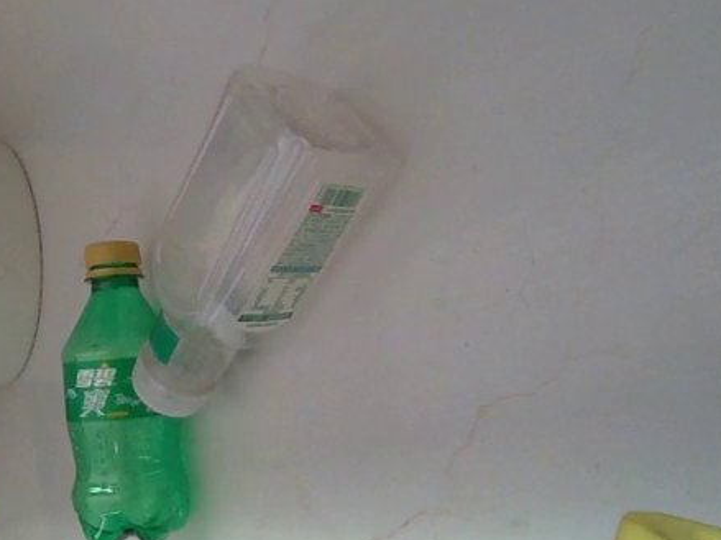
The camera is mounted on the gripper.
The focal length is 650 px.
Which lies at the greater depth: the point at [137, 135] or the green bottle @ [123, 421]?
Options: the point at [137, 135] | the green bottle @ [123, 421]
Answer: the point at [137, 135]
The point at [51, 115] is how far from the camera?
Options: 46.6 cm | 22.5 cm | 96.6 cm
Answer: 46.6 cm
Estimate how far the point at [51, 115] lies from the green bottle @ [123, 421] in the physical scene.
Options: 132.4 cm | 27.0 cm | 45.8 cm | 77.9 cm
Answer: 27.0 cm
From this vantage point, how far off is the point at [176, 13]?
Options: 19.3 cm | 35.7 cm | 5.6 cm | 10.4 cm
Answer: 35.7 cm
